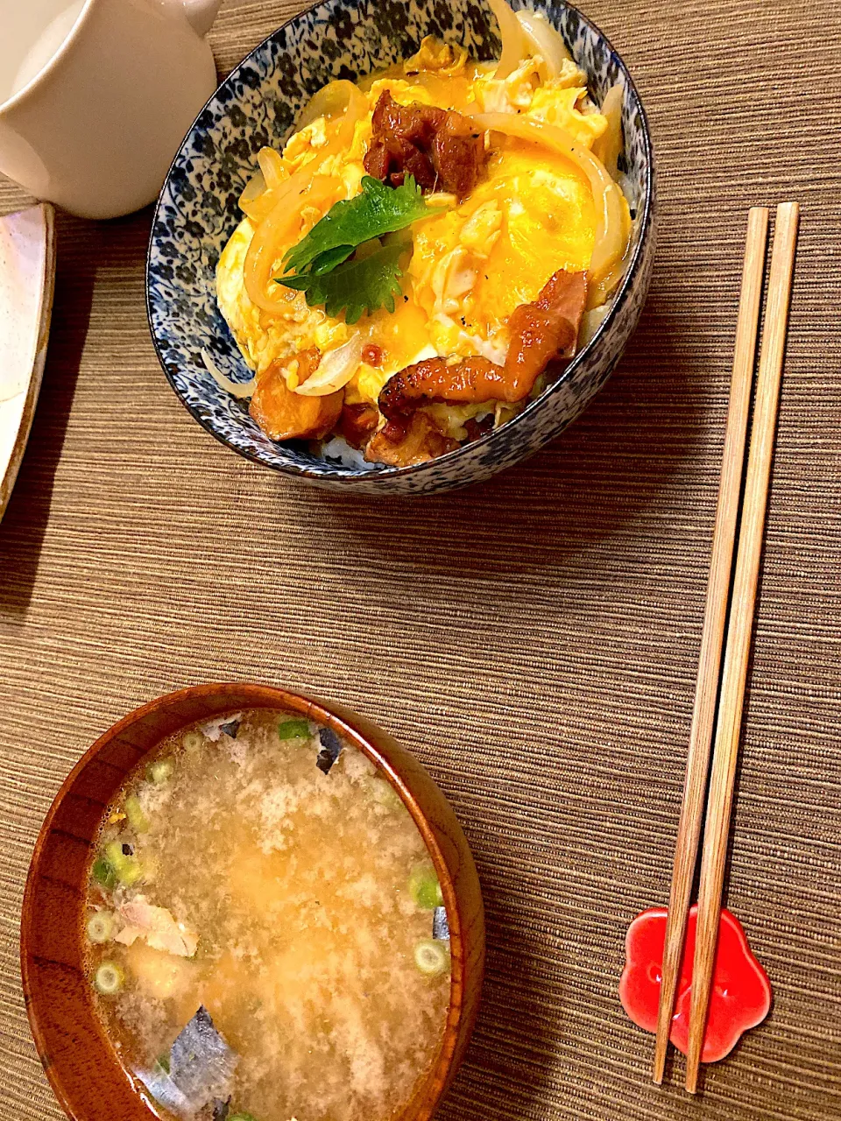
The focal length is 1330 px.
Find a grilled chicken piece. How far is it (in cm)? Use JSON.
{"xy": [484, 375], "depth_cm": 30.0}
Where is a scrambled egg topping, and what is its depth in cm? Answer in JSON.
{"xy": [453, 235], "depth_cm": 32.2}
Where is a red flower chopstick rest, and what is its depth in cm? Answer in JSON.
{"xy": [727, 983], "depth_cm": 28.4}
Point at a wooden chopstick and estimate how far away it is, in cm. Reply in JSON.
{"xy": [740, 627], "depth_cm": 29.9}
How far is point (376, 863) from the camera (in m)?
0.30
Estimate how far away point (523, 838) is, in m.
0.31
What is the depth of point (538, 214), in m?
0.32
